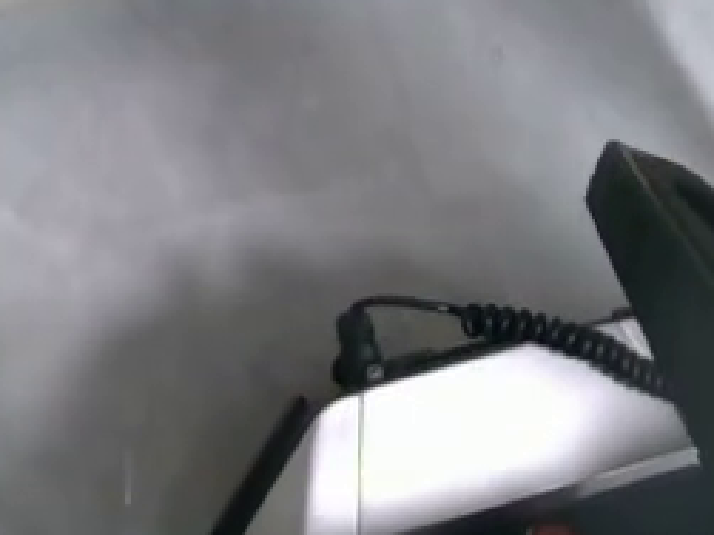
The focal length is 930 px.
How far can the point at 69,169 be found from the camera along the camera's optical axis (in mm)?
800

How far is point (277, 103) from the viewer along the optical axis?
863mm

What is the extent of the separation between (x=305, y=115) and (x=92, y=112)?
0.198 meters

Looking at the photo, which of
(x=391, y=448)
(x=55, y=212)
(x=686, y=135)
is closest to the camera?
(x=391, y=448)

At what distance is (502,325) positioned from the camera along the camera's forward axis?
0.600 metres

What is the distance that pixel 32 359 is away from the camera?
30.65 inches

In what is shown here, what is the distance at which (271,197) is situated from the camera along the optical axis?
853 millimetres

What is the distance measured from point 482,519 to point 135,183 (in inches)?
16.25

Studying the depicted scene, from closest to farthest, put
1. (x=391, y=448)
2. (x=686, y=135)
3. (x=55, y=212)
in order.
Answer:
(x=391, y=448)
(x=55, y=212)
(x=686, y=135)

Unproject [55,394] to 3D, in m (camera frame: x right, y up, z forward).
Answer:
(-0.261, -0.110, 0.782)

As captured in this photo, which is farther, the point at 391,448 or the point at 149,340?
the point at 149,340

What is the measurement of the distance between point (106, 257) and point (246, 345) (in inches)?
5.78

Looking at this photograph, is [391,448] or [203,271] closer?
[391,448]

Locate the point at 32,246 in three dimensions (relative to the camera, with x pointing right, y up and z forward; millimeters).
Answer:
(-285, 18, 786)

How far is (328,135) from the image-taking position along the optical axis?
875 mm

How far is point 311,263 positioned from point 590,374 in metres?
0.313

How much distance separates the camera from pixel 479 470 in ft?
1.978

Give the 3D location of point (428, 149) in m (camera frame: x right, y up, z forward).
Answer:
(0.063, 0.112, 0.902)

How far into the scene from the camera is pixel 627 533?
617 mm

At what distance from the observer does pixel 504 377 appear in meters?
0.594

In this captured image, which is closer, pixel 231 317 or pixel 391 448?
pixel 391 448

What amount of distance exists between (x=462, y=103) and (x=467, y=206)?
100 mm

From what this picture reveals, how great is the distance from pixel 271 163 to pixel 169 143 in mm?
96
